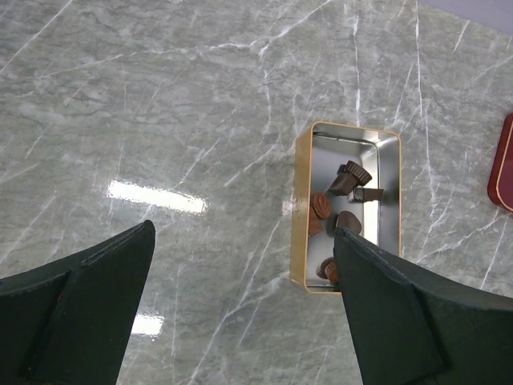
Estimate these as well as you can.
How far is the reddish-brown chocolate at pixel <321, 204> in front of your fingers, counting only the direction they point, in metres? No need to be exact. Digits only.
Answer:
0.15
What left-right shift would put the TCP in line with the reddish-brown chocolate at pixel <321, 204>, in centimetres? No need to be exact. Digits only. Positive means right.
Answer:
8
